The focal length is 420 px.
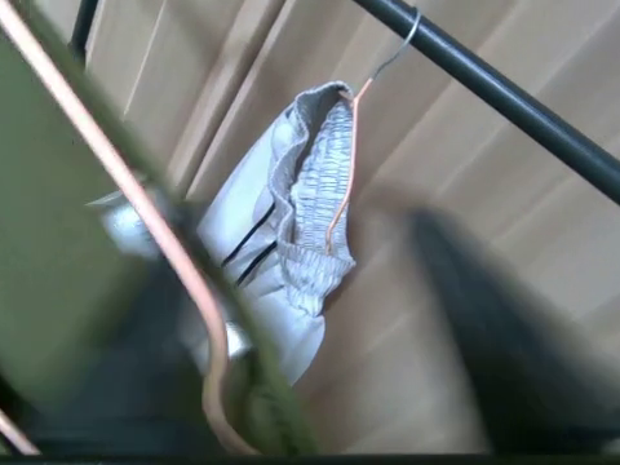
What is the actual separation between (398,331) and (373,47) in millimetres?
437

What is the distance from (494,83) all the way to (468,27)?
215mm

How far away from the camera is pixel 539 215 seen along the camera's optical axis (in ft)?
1.754

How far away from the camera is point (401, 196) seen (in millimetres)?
603

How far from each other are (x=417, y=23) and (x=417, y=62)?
0.205m

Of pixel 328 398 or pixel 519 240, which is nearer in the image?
pixel 519 240

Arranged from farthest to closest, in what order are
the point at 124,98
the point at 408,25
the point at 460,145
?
the point at 124,98 > the point at 460,145 > the point at 408,25

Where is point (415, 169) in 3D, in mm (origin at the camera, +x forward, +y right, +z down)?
(577, 140, -84)

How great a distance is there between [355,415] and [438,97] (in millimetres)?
613

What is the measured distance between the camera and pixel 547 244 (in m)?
0.545

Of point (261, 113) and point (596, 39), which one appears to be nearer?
point (596, 39)

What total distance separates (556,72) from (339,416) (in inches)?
27.73

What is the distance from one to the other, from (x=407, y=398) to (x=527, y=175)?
1.430 ft

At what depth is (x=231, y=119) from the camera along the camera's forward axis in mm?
705

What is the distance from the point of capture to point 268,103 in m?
0.653

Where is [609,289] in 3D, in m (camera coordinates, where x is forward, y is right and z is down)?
(0.535, 0.362, 0.070)

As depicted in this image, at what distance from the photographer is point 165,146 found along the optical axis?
0.791 m

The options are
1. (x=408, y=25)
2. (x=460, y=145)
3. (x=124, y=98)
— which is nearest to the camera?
(x=408, y=25)

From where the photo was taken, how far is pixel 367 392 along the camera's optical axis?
79.3cm

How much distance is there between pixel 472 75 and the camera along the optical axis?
312mm

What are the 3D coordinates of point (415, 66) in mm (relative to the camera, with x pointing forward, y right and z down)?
(521, 127, -202)

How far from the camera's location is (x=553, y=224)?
53.2cm

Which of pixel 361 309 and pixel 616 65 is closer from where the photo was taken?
pixel 616 65
